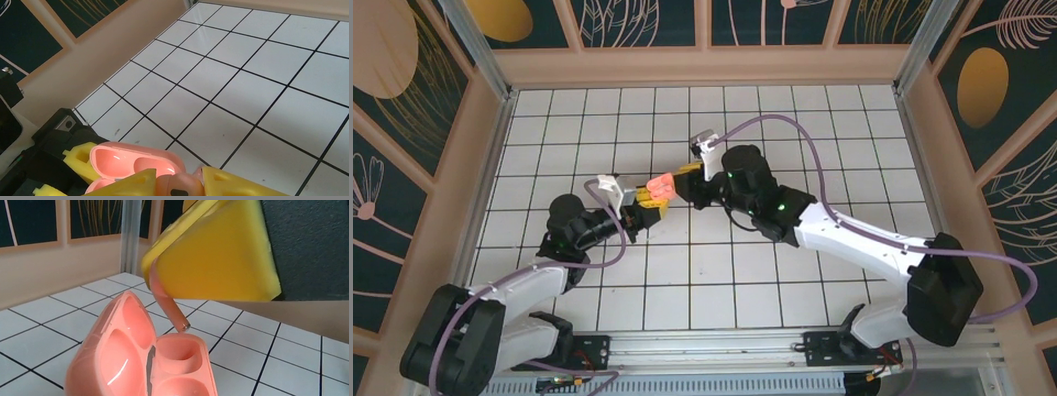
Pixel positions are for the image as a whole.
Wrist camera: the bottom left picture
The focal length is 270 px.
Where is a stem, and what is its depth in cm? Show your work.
Pixel: (165, 301)
Endpoints: (150, 268), (182, 332)
Apparent size = √((182 − 150)² + (332 − 268)²) = 72 px
Real size ≈ 2.6 cm
Depth = focal length × real size / apparent size = 270 × 2.6 / 72 = 9.8 cm
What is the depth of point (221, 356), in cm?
50.6
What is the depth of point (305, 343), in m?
0.605
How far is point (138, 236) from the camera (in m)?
0.870
